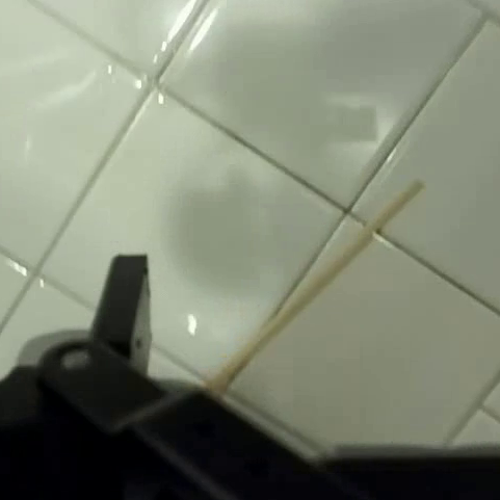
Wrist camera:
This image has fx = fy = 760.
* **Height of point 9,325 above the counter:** 0.00m
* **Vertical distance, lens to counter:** 0.36m
